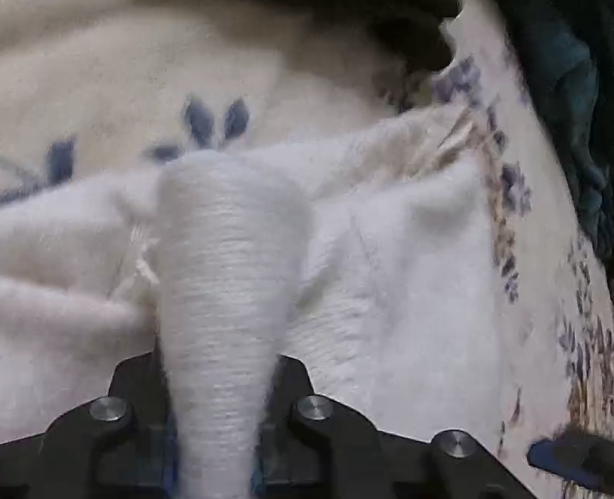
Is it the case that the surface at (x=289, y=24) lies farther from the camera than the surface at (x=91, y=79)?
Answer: Yep
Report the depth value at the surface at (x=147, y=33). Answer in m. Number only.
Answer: 0.177
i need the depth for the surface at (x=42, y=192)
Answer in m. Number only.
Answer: 0.138
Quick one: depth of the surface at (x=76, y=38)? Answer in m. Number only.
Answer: 0.155
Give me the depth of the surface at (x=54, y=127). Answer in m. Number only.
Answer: 0.147
